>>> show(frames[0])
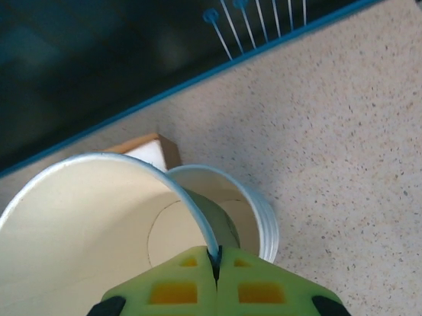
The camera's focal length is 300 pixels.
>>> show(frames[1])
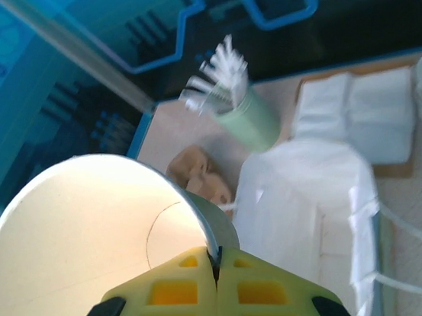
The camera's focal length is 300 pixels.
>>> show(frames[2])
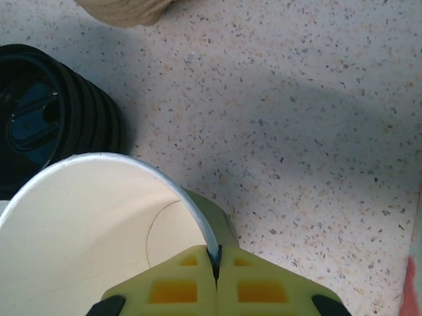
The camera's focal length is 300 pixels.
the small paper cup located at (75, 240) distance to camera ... 13.4 cm
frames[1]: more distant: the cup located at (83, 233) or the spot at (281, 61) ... the spot at (281, 61)
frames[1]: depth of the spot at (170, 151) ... 89.7 cm
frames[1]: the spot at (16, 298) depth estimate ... 11.1 cm
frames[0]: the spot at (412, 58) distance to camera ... 34.3 cm
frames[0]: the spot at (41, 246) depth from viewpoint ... 11.9 cm
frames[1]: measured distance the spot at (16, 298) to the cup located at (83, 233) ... 3.4 cm
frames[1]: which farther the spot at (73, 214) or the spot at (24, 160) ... the spot at (24, 160)
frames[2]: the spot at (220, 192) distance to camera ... 21.0 cm
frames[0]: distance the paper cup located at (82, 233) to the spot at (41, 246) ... 1.9 cm
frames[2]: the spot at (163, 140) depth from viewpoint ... 22.2 cm
